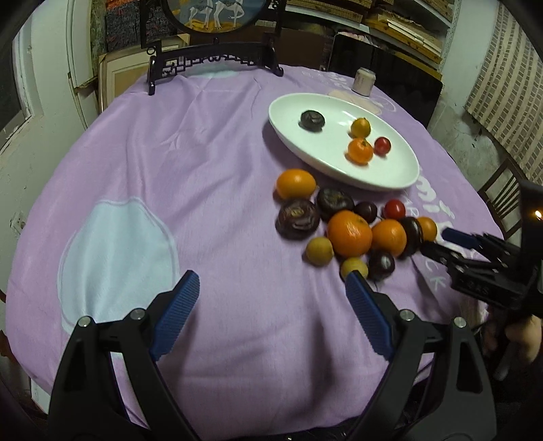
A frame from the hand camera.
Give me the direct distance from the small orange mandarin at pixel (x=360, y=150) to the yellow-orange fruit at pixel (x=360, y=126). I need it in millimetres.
76 millimetres.

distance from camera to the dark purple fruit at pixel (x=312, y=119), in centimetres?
29.5 centimetres.

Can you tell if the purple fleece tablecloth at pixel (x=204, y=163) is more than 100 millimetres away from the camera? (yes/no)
Yes.

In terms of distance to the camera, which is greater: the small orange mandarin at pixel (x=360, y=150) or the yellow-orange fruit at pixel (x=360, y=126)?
The yellow-orange fruit.

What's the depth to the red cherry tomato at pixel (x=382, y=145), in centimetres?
28.8 centimetres.

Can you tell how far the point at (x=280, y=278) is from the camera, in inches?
6.5 inches.

